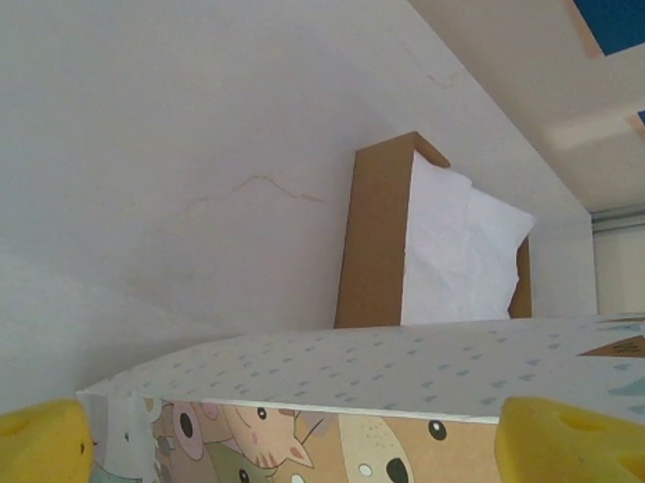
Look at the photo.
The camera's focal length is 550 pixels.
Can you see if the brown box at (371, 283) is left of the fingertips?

no

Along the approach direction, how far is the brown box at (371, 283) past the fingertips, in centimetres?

About 26.0cm, forward only.

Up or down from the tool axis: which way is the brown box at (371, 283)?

Go down.

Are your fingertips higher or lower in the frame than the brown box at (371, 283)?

In the frame, the fingertips appear lower than the brown box at (371, 283).

